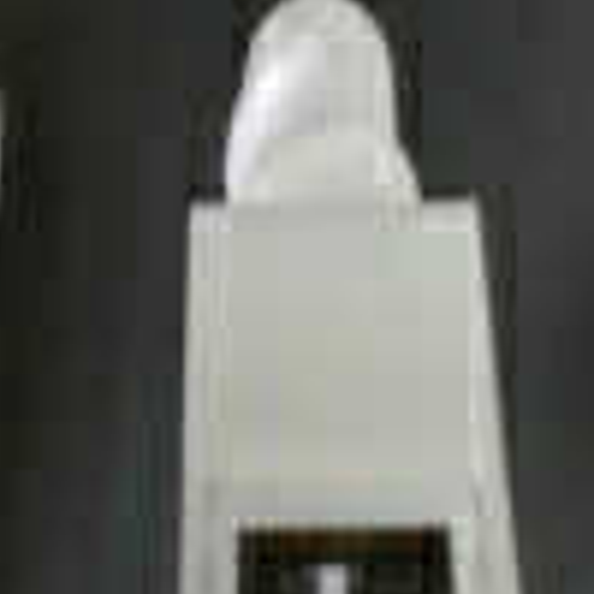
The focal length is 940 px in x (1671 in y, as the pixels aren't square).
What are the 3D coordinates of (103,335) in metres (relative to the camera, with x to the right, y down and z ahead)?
(-0.045, 0.005, 0.220)

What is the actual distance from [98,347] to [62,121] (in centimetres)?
3.0

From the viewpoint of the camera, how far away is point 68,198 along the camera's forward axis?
0.217 metres

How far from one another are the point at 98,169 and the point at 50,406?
34 mm

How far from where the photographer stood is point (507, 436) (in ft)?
0.735

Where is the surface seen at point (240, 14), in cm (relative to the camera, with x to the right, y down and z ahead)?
(-1.3, -3.6, 21.6)

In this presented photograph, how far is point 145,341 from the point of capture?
0.722 feet

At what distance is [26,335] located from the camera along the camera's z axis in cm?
21.9

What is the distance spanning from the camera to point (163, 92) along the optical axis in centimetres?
21.7

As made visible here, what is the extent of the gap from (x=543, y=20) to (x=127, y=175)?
98 mm

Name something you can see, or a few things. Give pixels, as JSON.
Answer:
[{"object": "held leg", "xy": [353, 484]}]

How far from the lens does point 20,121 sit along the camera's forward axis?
0.215 m

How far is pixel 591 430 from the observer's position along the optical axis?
225 millimetres

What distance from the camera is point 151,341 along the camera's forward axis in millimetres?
220

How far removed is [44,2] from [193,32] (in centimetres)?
3.4
